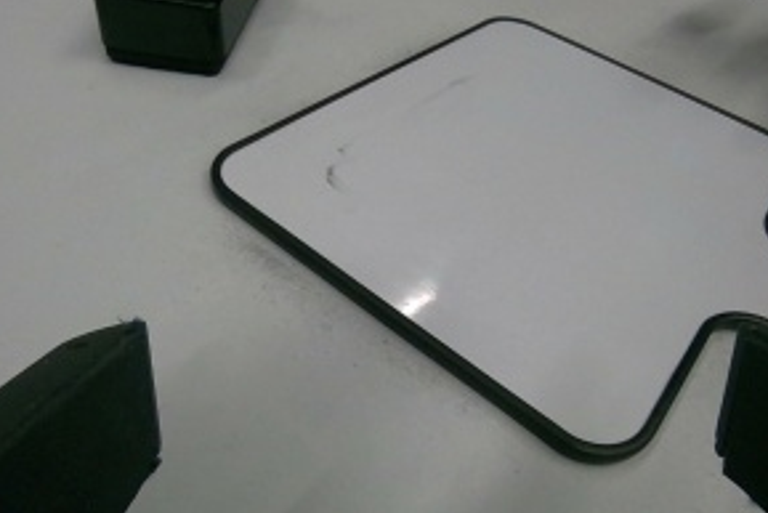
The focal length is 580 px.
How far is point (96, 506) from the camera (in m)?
0.073
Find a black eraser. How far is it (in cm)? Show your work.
Position in the image: (171, 25)
Endpoints: (102, 29), (243, 29)
Apparent size = 243 - 102 = 141 px
True size ≈ 5.7 cm
Depth = focal length · true size / apparent size = 580 · 5.7 / 141 = 23.4 cm
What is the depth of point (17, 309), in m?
0.156
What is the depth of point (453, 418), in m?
0.150
